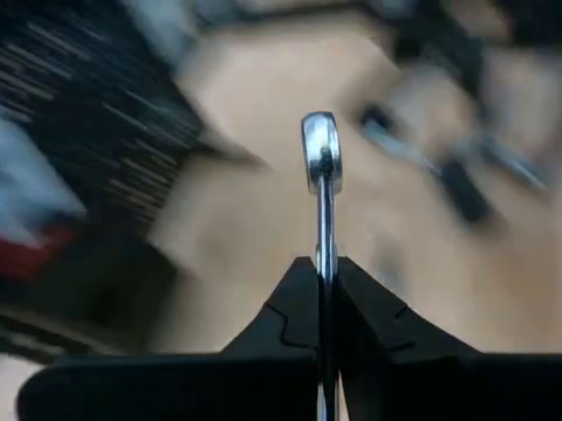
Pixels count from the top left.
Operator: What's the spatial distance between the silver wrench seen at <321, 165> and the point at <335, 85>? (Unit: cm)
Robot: 44.4cm
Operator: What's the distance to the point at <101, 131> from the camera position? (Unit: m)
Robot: 0.341m
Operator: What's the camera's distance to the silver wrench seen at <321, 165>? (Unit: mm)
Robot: 91mm
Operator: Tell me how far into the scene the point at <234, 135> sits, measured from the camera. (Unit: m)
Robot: 0.509m
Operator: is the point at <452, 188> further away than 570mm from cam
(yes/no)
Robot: No
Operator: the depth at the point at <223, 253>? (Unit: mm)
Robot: 393mm
